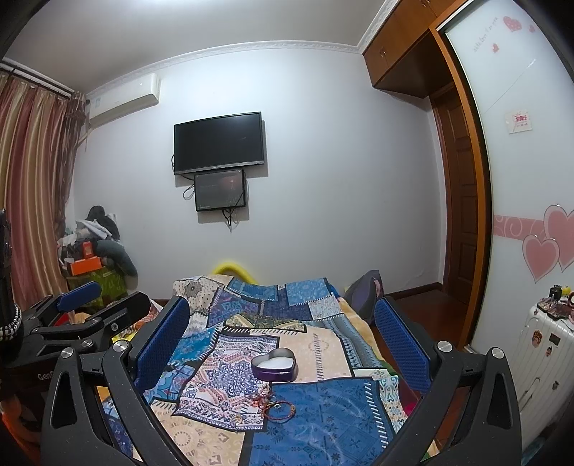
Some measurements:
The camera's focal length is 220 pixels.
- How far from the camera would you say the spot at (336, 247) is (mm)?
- Its depth is about 1761 millimeters.
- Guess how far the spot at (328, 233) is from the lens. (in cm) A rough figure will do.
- The spot at (328, 233) sits about 174 centimeters away.
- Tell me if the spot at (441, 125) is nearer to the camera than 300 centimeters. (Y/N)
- Y
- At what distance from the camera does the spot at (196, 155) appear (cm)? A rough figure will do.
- Its depth is about 155 centimeters.
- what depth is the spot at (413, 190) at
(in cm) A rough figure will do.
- Around 174 centimeters.
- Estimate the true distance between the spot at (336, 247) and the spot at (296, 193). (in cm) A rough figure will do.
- 54 centimeters
